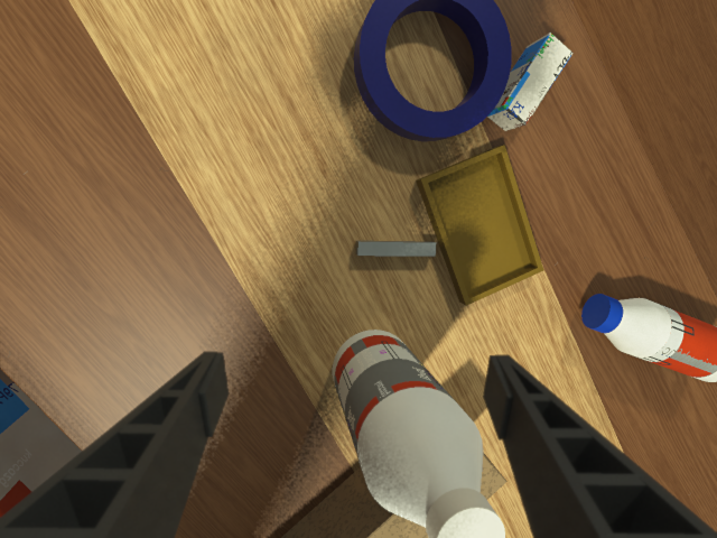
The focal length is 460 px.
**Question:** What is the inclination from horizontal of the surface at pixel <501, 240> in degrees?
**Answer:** 0

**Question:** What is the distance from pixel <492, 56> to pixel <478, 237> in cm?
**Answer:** 13.3

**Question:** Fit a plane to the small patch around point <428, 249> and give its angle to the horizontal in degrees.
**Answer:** 1

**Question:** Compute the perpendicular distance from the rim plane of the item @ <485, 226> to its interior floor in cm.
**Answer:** 0.9

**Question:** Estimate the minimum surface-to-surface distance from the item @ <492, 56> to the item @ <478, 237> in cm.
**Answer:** 2.1

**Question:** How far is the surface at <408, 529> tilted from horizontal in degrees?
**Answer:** 0

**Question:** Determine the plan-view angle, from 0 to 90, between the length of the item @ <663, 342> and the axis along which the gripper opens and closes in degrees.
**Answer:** 20

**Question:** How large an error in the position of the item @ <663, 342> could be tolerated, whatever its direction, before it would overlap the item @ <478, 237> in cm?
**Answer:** 5.2

